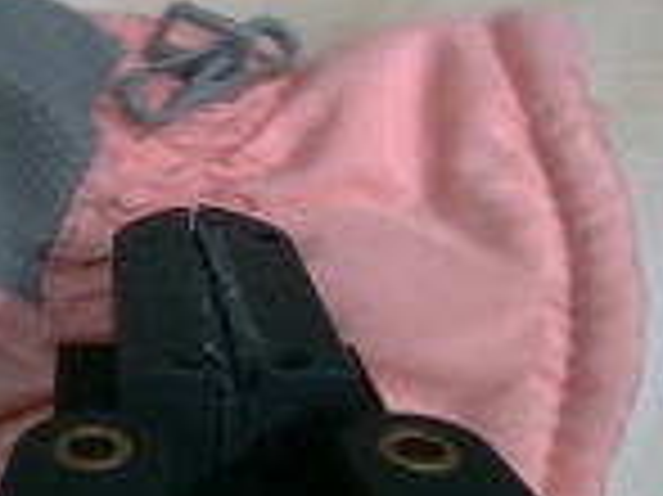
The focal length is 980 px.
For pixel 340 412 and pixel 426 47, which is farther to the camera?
pixel 426 47

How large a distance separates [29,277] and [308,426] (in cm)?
5.9

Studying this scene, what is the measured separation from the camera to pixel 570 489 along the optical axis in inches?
5.64

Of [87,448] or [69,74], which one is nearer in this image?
[87,448]

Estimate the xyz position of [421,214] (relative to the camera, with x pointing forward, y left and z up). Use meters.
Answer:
(0.153, -0.012, 0.005)

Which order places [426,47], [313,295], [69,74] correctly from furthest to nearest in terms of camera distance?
[426,47] > [69,74] > [313,295]

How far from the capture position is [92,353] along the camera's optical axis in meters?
0.092

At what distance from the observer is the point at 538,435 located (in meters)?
0.143

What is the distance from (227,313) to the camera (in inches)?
3.63

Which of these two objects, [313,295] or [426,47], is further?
[426,47]

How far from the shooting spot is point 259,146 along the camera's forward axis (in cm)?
15.0

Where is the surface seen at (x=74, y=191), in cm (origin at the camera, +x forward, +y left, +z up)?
(13.3, 3.6, 0.8)

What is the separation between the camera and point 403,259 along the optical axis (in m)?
0.145

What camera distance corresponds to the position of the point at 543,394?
14.5cm

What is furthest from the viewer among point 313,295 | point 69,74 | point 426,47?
point 426,47

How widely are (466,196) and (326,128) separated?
2.3 cm

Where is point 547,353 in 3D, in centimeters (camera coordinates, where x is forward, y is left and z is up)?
(14.7, -2.9, -1.5)

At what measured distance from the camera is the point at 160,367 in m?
0.081

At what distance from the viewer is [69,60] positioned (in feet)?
0.475

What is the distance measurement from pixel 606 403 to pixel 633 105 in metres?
0.063
